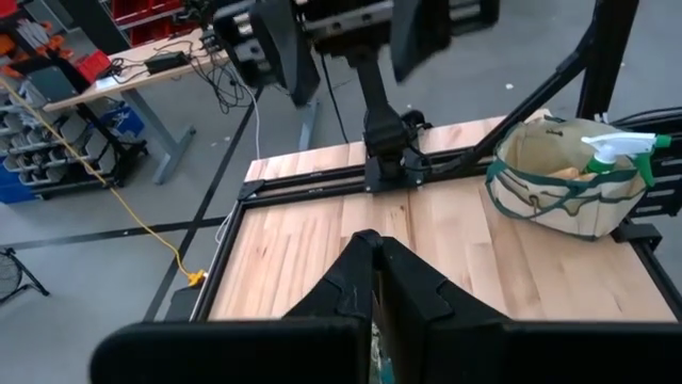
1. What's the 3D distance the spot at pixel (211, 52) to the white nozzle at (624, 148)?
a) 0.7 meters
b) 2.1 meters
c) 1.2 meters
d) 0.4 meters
b)
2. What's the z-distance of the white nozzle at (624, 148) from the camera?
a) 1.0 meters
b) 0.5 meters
b)
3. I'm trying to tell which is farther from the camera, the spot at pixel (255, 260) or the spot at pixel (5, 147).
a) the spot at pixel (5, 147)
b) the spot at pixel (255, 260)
a)
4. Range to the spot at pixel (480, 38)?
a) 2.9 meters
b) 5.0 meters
a)
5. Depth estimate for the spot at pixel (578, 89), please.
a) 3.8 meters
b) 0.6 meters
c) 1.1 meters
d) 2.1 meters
b)
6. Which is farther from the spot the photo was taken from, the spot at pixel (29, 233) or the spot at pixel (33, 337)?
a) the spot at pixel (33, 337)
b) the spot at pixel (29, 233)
b)
